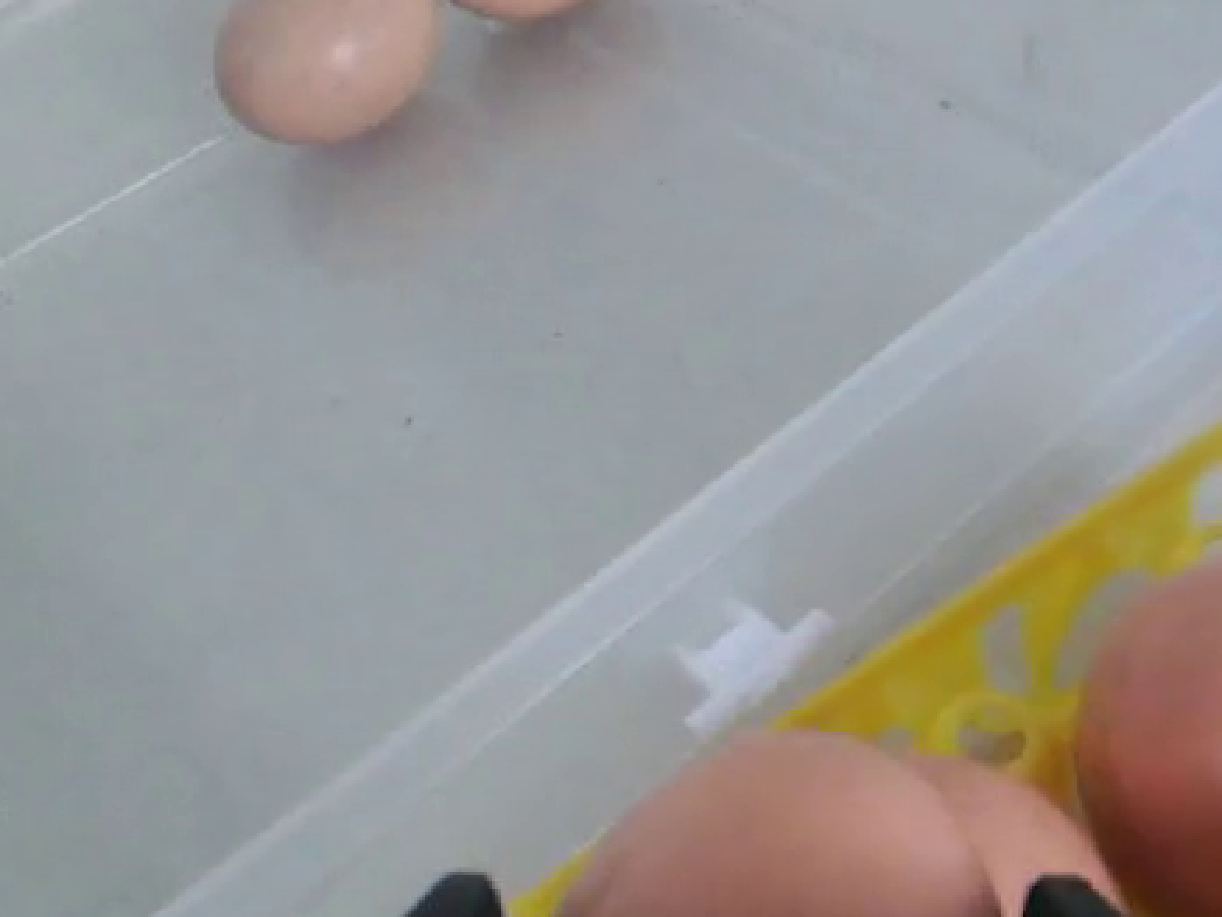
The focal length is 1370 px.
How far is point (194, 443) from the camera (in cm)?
29.8
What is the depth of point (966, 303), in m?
0.206
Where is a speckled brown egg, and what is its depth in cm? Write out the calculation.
Position in the image: (311, 65)
Endpoints: (216, 69), (429, 69)
Apparent size = 429 − 216 = 213 px
Physical size ≈ 4.7 cm
Depth = focal length × physical size ÷ apparent size = 1370 × 4.7 ÷ 213 = 30.2 cm
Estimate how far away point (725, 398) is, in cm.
29.2
